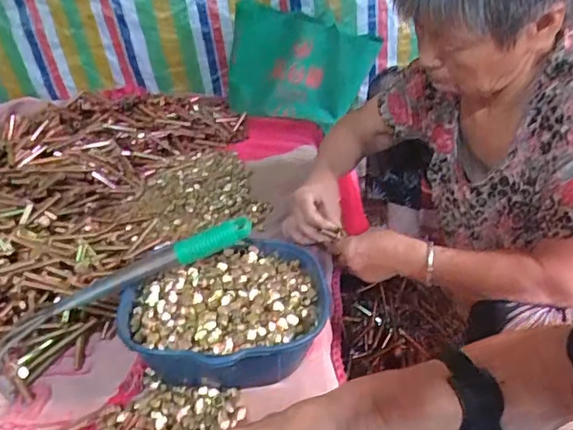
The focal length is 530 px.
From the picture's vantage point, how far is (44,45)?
1332 mm

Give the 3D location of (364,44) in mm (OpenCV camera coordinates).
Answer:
(204, -443, 1414)

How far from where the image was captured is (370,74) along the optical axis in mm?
1420

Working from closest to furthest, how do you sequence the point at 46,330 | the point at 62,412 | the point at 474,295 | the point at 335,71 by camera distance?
the point at 62,412, the point at 46,330, the point at 474,295, the point at 335,71

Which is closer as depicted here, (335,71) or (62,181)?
(62,181)

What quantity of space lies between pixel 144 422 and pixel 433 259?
0.425 m

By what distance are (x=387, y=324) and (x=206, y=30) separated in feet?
2.883

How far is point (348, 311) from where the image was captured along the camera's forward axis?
1.138 meters

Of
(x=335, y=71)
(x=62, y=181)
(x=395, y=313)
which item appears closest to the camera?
(x=62, y=181)

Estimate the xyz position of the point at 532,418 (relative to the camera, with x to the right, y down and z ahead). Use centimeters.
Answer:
(19.4, 16.0, 41.1)

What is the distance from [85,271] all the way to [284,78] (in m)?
0.800

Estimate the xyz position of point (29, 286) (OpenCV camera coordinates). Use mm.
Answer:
(-332, 93, 686)

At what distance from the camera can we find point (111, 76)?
142.1 centimetres

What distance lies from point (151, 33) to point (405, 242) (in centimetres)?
93.7

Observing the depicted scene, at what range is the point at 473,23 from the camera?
612mm

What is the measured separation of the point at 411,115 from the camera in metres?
0.930

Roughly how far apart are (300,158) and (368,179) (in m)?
0.185

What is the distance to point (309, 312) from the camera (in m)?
0.585

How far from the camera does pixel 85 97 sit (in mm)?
1207

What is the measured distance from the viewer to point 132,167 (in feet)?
3.664

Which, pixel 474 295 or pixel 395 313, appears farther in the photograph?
pixel 395 313

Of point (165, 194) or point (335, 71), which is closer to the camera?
point (165, 194)

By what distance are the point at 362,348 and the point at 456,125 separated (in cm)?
50.0
